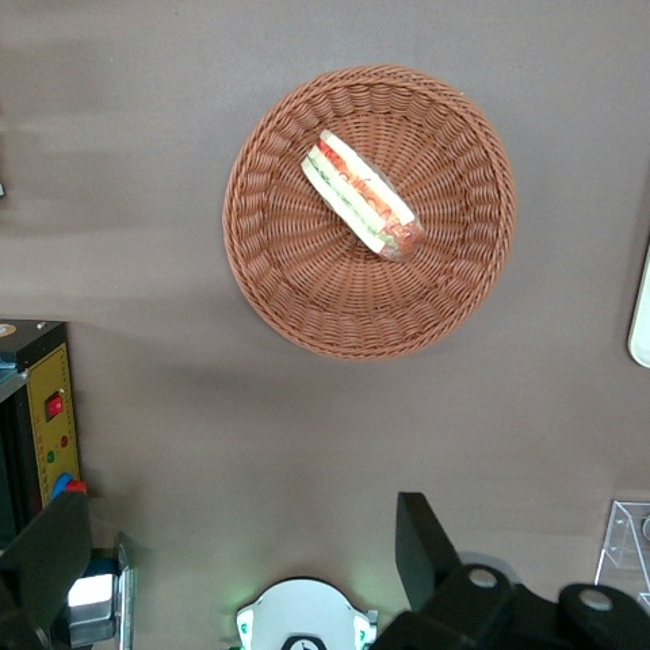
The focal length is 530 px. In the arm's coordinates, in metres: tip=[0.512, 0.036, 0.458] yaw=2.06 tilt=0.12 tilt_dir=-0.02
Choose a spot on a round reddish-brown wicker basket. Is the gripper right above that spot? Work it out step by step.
Round reddish-brown wicker basket: pixel (283, 272)
Where the gripper would land: (294, 273)
Gap right in the picture ~ -0.012 m
Gap up in the picture ~ 0.001 m
Picture right, in the arm's axes = (cos(yaw), sin(yaw)) = (cos(2.06), sin(2.06)) = (-0.470, 0.883)
Picture up, in the arm's axes = (-sin(yaw), cos(yaw)) = (-0.883, -0.470)
Move = gap right * picture right + gap up * picture up = -0.012 * (-0.470, 0.883) + 0.001 * (-0.883, -0.470) = (0.005, -0.011) m
Goal = tip + move = (0.512, 0.036) + (0.005, -0.011) = (0.517, 0.025) m
Length of the move = sqrt(0.005**2 + (-0.011)**2) = 0.012 m
Lined up (within 0.02 m)? 0.012 < 0.02, so yes
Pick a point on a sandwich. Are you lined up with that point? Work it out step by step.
Sandwich: pixel (359, 195)
Where the gripper would land: (294, 273)
Gap right in the picture ~ 0.064 m
Gap up in the picture ~ 0.086 m
Picture right, in the arm's axes = (cos(yaw), sin(yaw)) = (cos(2.06), sin(2.06)) = (-0.470, 0.883)
Picture up, in the arm's axes = (-sin(yaw), cos(yaw)) = (-0.883, -0.470)
Move = gap right * picture right + gap up * picture up = 0.064 * (-0.470, 0.883) + 0.086 * (-0.883, -0.470) = (-0.106, 0.016) m
Goal = tip + move = (0.512, 0.036) + (-0.106, 0.016) = (0.406, 0.052) m
Length of the move = sqrt((-0.106)**2 + 0.016**2) = 0.107 m
Lined up (within 0.02 m)? 0.107 >= 0.02, so no
